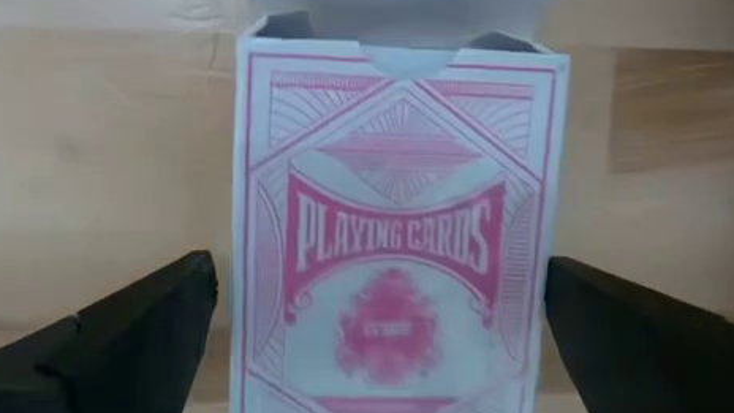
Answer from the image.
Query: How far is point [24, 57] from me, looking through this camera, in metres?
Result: 0.106 metres
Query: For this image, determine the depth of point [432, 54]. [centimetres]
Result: 9.5 centimetres
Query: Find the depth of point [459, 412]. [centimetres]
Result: 10.7 centimetres
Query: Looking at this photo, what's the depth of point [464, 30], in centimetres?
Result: 11.8 centimetres
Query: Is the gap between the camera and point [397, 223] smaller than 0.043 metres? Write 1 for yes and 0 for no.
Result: 0
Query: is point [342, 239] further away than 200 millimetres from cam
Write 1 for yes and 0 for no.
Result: 0
